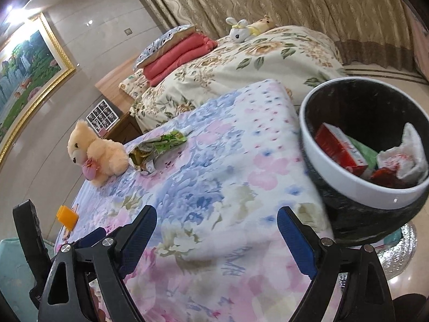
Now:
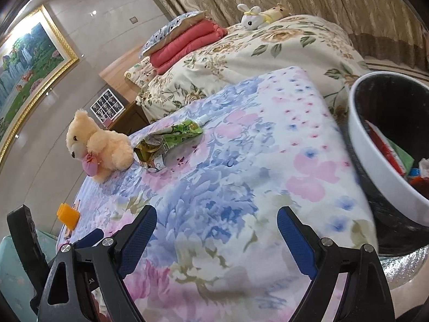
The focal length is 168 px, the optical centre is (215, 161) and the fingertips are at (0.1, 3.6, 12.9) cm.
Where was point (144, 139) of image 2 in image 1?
[138, 146]
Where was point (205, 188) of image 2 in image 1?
[186, 185]
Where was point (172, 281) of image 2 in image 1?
[158, 256]
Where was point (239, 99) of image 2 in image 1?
[218, 111]
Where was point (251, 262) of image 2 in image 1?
[216, 237]
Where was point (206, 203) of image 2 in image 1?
[186, 195]
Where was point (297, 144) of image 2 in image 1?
[259, 146]
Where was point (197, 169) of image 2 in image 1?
[180, 170]
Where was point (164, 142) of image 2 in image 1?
[155, 149]
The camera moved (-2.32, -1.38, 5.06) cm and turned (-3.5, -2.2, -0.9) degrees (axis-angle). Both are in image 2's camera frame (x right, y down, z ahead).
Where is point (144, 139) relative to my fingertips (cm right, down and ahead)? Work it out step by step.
Match in image 1: (138, 146)
Lens distortion: small
Corrected for the turn = (138, 146) rotated by (3.5, 2.2, 0.9) degrees = (145, 135)
Disparity in y = 135 − 139 = -4 px, too small to triangulate
Estimated depth ≈ 24.7 cm
Right of the camera ≈ -11.2 cm
Down from the camera ≈ -3.4 cm
Offset = (right, down, depth) − fingertips = (-11.2, -3.4, 24.7) − (0.1, 3.6, 12.9) = (-11.3, -7.0, 11.8) cm
Between the fingers? no
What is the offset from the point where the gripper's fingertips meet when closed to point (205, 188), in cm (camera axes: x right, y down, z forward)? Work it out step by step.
Match in image 1: (186, 185)
Lens distortion: small
Corrected for the turn = (186, 185) rotated by (3.5, 2.2, 0.9) degrees = (192, 174)
Disparity in y = 174 − 188 = -14 px
Pixels from centre = 174 − 161 = 13 px
Depth = (focal length × move down − pixels from centre × move ahead) ÷ disparity = (168 × (-1.38) − 13 × 5.06) ÷ (-14) = (-231.84 − 65.78) ÷ (-14) = -297.62 ÷ (-14) = 21.3 cm
Right of the camera = (x − centre x) × depth ÷ focal length = (205 − 215) × 21.3 ÷ 168 = -1.3 cm
Down from the camera = (y − centre y) × depth ÷ focal length = (188 − 161) × 21.3 ÷ 168 = 3.4 cm
Offset = (right, down, depth) − fingertips = (-1.3, 3.4, 21.3) − (0.1, 3.6, 12.9) = (-1.4, -0.2, 8.4) cm
Between the fingers? no
